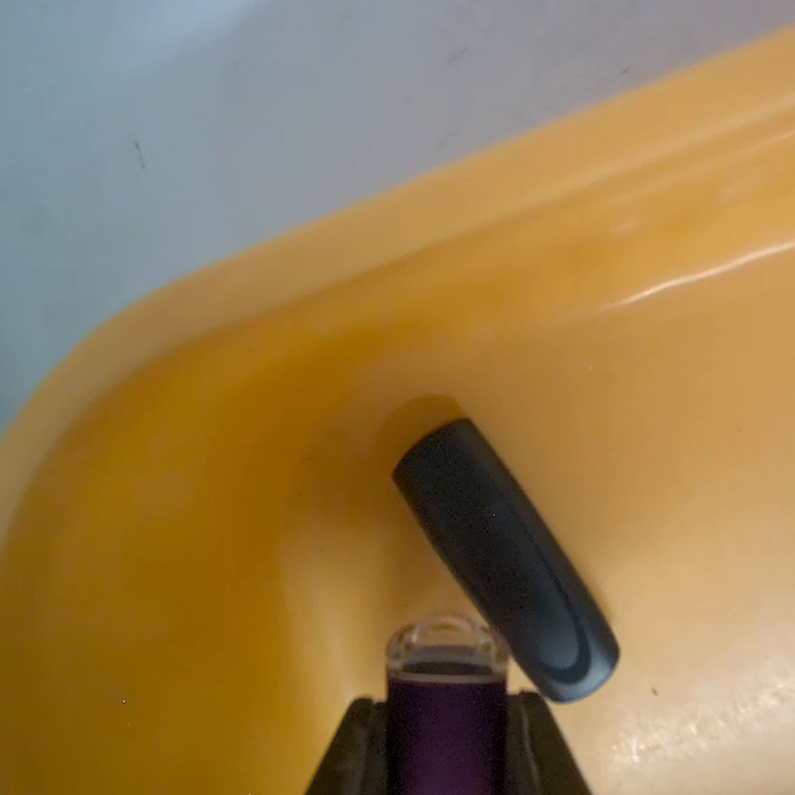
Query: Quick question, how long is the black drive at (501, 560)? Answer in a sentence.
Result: The longest visible dimension of the black drive at (501, 560) is 5.3 cm.
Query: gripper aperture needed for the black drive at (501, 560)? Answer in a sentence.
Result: A gripper closing on the black drive at (501, 560) needs an opening of about 1.9 cm.
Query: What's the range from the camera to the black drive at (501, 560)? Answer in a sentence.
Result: The z-distance from the camera to the black drive at (501, 560) is 11.5 cm.
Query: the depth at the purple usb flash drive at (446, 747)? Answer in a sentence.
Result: In camera coordinates, the purple usb flash drive at (446, 747) has a depth of 8.0 cm.
